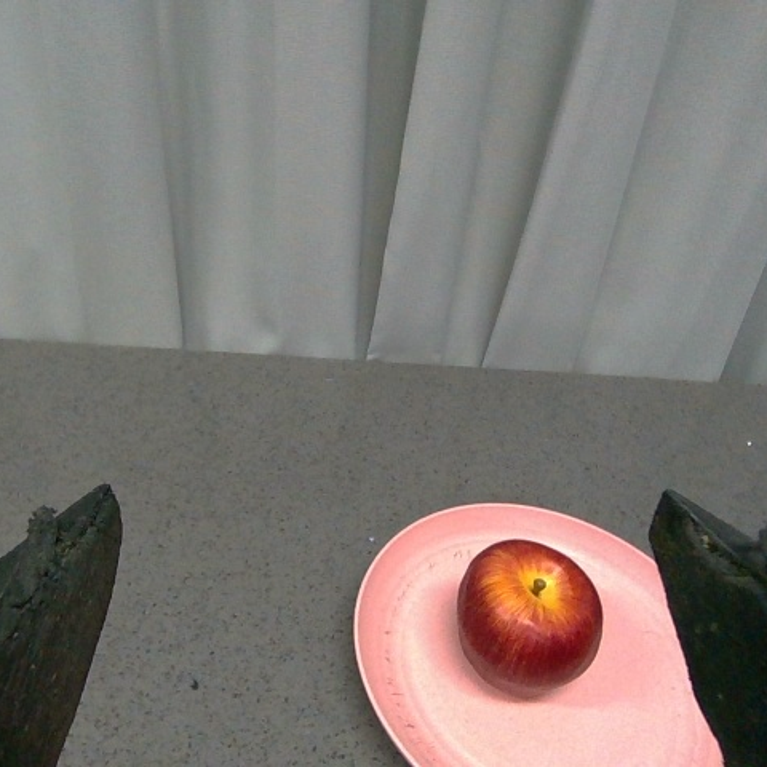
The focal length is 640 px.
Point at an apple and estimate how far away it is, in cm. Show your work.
Pixel: (529, 615)
Endpoints: (530, 542), (530, 697)
Size in the image = 697 - 542 = 155 px
Actual size ≈ 8.3 cm
Distance = focal length * actual size / size in the image = 640 * 8.3 / 155 = 34.3 cm
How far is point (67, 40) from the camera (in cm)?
53.4
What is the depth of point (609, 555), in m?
0.446
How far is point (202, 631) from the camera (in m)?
0.400
